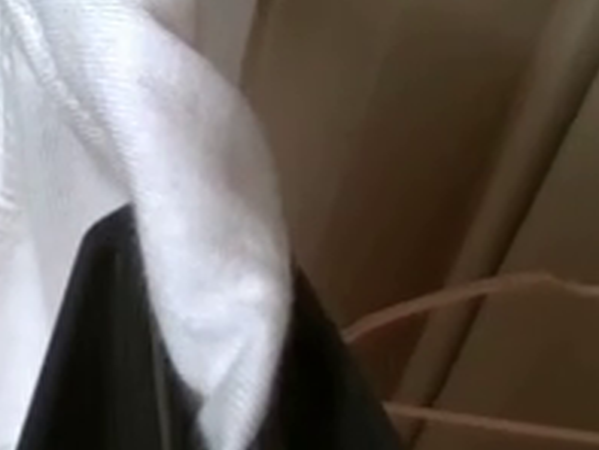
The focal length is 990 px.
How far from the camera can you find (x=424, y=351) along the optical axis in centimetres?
100.4

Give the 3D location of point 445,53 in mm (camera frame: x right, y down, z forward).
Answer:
(124, -151, 919)

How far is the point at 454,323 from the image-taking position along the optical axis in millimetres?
960

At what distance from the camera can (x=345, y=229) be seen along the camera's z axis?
109.4 cm

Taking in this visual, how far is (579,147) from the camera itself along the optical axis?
0.805 metres

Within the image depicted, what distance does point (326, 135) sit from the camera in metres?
1.084

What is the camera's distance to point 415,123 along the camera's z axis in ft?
3.185

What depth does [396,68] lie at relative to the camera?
38.14 inches

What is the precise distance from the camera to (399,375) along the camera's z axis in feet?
3.449

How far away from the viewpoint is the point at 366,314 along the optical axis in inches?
43.39
